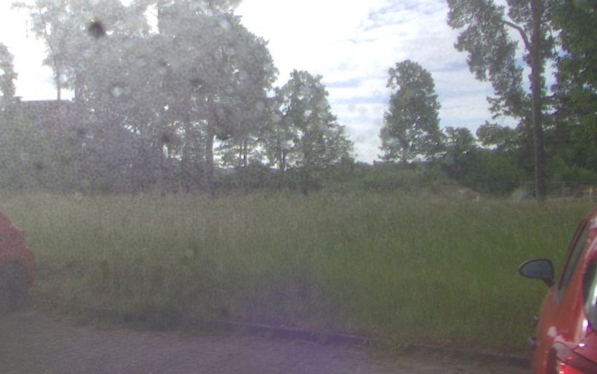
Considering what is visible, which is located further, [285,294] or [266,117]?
[266,117]

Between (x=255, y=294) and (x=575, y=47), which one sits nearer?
(x=255, y=294)

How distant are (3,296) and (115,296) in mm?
1411

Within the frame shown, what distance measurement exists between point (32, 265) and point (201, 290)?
7.54ft

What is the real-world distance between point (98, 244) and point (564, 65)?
23052 mm

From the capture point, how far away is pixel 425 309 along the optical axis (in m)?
6.81

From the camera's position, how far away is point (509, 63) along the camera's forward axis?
45.3m

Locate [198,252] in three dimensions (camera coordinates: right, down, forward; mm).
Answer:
(-1262, 785, 7955)

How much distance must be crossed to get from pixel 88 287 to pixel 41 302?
2.13 ft

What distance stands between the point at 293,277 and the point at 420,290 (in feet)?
4.89

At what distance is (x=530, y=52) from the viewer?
4261cm

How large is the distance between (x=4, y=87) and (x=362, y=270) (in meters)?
69.8

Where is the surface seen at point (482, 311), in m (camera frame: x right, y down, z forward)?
(1.69, 1.13, 6.54)

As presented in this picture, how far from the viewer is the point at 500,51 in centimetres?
4539

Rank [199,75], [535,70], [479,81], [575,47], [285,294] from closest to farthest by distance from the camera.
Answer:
[285,294] < [575,47] < [535,70] < [479,81] < [199,75]

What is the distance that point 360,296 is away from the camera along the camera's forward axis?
730cm

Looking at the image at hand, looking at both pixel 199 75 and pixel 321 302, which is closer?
pixel 321 302

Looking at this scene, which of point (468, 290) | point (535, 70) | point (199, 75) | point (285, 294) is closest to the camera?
point (468, 290)

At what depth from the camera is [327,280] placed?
7786 millimetres

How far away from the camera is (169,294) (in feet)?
24.4

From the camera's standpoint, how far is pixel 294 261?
25.9ft

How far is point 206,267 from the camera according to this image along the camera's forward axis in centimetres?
792

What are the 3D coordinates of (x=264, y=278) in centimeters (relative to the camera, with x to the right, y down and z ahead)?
(-41, 103, 754)
